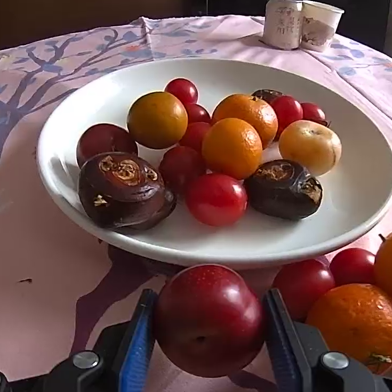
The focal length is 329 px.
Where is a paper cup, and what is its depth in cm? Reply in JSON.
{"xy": [321, 25], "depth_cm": 46.0}
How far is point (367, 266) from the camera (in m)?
0.154
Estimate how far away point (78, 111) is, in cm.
23.7
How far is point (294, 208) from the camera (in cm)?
18.0
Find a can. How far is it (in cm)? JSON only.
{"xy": [283, 22], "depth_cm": 45.5}
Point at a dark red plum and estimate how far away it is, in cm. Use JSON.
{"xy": [208, 321], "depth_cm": 9.9}
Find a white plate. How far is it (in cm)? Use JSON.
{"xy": [352, 208], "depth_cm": 19.5}
